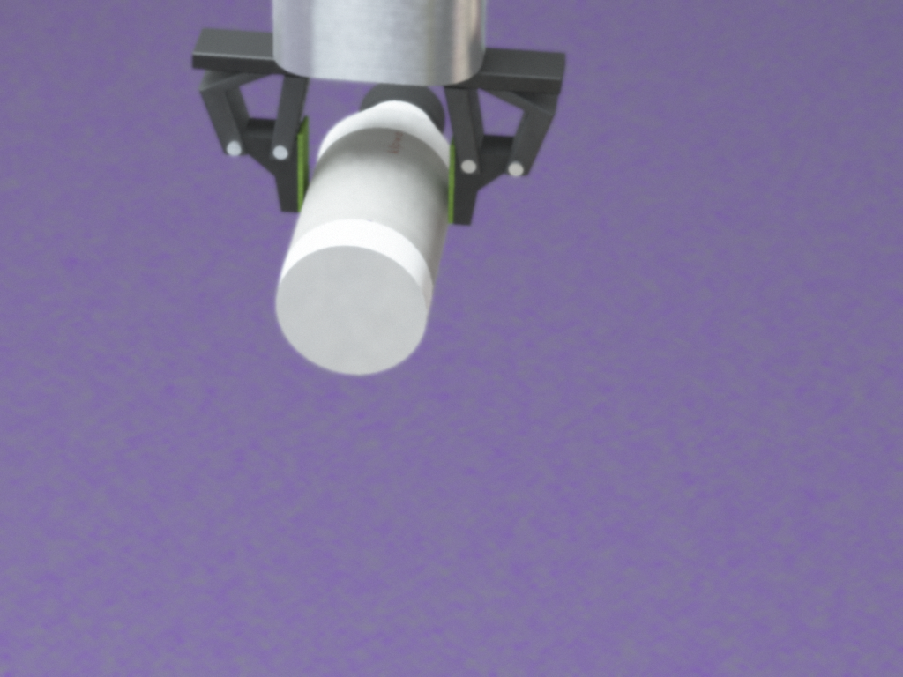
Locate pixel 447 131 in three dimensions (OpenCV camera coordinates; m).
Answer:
(-0.004, -0.213, 3.209)

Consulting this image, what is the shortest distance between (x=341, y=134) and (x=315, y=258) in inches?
3.03

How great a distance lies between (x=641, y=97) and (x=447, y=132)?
0.712 feet

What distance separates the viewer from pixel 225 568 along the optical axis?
101.50 inches

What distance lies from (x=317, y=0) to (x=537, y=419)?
182.2 centimetres

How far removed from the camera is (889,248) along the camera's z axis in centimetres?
301.0

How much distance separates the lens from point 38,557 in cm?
259.1

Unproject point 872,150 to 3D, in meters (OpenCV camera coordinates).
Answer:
(0.428, -0.191, 3.174)

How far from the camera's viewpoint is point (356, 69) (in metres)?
0.96

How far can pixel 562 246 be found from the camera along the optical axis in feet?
9.89

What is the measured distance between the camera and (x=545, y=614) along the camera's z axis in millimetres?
2524

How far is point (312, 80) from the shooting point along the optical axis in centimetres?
330.5

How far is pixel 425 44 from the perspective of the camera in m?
0.96

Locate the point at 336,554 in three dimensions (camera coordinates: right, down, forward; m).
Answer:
(-0.096, 0.180, 2.593)

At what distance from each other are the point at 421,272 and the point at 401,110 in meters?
0.09

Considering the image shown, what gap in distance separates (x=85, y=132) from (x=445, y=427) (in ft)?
2.16

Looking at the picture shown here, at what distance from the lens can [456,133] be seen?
985mm

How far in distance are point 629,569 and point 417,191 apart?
1613 mm
